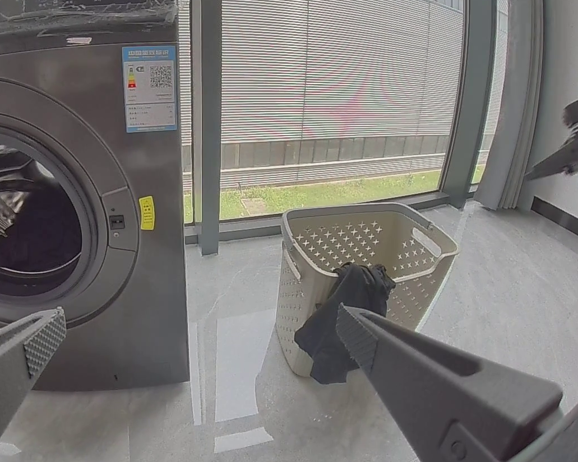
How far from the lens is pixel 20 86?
8.61 inches

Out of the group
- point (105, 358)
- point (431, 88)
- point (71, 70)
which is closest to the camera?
point (71, 70)

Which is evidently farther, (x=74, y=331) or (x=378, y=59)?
(x=378, y=59)

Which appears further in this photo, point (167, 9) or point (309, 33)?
point (309, 33)

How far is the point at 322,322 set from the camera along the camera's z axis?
544 mm

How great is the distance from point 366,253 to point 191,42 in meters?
0.832

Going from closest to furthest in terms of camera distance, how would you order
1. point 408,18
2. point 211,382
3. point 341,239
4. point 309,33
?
point 211,382 → point 341,239 → point 309,33 → point 408,18

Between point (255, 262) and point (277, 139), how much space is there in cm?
49.1

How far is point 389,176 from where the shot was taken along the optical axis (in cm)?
155.3

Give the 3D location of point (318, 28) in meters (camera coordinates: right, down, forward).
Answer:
(0.156, -0.750, 0.965)

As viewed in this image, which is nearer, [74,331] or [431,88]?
[74,331]

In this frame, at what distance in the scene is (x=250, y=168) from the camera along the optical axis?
1152 mm

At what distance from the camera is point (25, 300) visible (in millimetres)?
373

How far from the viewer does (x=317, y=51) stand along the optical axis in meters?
1.013

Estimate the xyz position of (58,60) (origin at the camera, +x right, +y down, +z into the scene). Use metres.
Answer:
(-0.260, -0.195, 0.225)

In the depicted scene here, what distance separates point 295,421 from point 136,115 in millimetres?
698

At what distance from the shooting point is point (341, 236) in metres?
0.828

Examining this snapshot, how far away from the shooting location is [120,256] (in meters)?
0.405

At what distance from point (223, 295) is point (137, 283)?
1.682 ft

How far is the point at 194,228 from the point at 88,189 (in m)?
0.798

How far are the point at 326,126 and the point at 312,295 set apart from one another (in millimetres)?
845

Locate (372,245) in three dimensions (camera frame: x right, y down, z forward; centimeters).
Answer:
(24.1, 4.5, 87.8)

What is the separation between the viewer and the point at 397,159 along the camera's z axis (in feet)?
4.991
